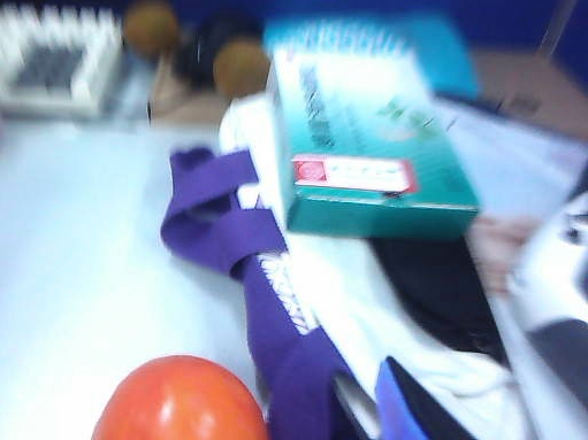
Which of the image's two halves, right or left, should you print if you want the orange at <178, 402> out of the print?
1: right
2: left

1

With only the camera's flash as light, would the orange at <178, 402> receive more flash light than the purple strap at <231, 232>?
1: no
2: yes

2

